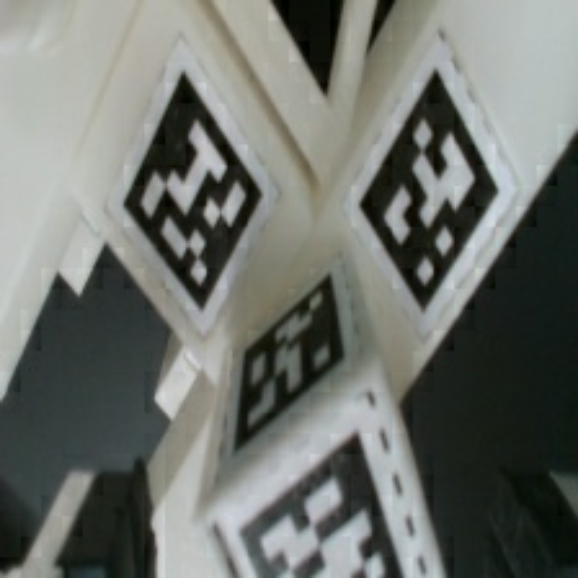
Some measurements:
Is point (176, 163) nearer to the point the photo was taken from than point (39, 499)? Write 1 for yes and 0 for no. 1
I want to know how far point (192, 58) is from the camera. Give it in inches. 3.1 inches
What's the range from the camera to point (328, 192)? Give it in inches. 3.4 inches
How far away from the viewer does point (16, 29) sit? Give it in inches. 2.7 inches
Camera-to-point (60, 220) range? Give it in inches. 3.6 inches
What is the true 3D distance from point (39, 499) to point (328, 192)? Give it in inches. 7.4 inches
